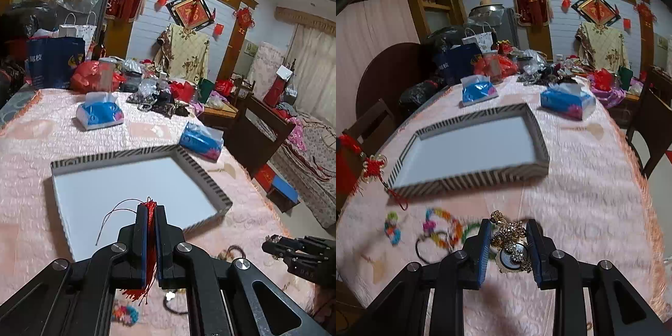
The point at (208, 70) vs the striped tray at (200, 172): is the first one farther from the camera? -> Yep.
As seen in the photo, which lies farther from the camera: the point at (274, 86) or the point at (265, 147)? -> The point at (274, 86).
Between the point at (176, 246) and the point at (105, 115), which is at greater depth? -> The point at (105, 115).
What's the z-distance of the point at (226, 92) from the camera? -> 319.6 cm.
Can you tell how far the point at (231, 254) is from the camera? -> 32.8 cm.
